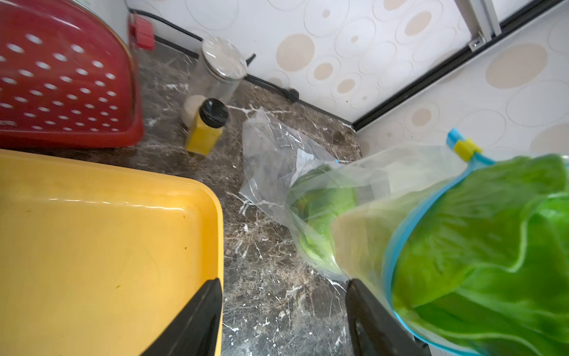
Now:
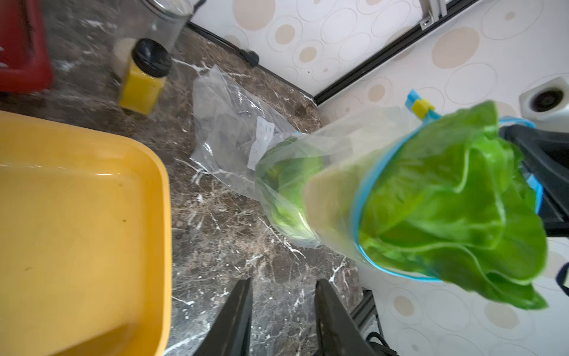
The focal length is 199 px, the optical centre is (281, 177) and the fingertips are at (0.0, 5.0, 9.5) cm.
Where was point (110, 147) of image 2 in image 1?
[179, 187]
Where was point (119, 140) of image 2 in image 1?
[185, 182]
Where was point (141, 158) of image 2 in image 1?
[201, 195]
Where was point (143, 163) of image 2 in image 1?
[203, 199]
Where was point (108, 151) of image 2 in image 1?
[176, 190]
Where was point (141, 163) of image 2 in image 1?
[201, 199]
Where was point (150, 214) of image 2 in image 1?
[206, 244]
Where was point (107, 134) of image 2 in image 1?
[177, 177]
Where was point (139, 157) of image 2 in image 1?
[200, 194]
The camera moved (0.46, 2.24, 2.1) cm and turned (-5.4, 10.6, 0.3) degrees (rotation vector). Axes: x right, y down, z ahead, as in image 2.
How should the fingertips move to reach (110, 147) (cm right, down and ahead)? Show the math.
Same point in image 1: (179, 187)
Lens distortion: small, but non-square pixels can throw off triangulation
Depth by eye ≈ 23.2 cm
Right of the camera ≈ -20.0 cm
Down from the camera ≈ -3.3 cm
From the fingertips = (right, down, depth) - fingertips = (-20.0, -3.3, 23.2) - (0.0, 5.0, 9.5) = (-20.0, -8.3, 13.7) cm
Would the fingertips close on that exact spot? no
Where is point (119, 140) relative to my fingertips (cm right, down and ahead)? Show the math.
Same point in image 1: (185, 182)
Lens distortion: small, but non-square pixels can throw off triangulation
Depth by eye ≈ 22.9 cm
Right of the camera ≈ -18.8 cm
Down from the camera ≈ -4.0 cm
From the fingertips = (right, down, depth) - fingertips = (-18.8, -4.0, 22.9) - (0.0, 5.0, 9.5) = (-18.8, -9.0, 13.4) cm
Would the fingertips close on that exact spot? no
